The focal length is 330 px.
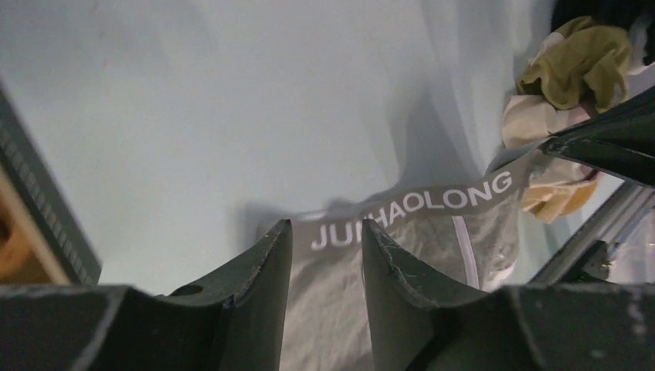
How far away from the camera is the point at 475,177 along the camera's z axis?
0.356 metres

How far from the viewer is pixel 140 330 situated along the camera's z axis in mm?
37

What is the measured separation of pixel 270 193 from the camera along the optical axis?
242 millimetres

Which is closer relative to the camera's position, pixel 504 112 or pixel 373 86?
pixel 373 86

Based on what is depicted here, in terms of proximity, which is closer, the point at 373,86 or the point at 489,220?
the point at 373,86

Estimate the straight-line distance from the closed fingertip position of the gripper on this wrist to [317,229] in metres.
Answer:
0.117

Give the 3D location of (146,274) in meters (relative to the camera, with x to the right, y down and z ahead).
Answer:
(-0.115, 0.056, 0.207)

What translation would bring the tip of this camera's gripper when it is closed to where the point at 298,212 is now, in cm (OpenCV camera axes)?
(-2.2, 0.1, 10.6)

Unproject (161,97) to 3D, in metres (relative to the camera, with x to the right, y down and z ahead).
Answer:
(-0.103, -0.053, 0.201)

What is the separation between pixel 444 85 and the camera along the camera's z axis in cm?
31.9

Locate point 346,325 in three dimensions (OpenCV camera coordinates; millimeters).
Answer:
(14, 122, 289)

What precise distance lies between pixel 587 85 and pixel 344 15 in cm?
29.6

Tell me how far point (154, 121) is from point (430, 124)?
0.764ft

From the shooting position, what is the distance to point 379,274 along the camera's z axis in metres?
0.095

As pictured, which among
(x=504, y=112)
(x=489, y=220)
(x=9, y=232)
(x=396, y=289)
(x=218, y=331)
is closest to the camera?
(x=218, y=331)

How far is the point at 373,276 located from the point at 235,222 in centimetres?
14.8

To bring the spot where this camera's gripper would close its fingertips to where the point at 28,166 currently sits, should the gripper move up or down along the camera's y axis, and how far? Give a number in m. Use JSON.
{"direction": "up", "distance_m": 0.028}

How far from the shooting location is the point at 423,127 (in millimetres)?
311

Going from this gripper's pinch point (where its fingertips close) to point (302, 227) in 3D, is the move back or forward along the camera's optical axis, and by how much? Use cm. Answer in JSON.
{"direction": "forward", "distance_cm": 10.9}

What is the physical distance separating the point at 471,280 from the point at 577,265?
0.850 ft

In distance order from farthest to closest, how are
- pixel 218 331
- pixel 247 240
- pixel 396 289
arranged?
pixel 247 240 > pixel 396 289 > pixel 218 331

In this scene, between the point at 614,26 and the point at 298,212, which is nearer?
the point at 298,212

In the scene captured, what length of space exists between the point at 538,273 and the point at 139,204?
47.9 centimetres

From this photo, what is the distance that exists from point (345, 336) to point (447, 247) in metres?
0.131

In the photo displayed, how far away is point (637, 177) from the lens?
0.260 metres

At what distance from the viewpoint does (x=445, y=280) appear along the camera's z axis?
0.270 feet

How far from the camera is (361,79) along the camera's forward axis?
10.68 inches
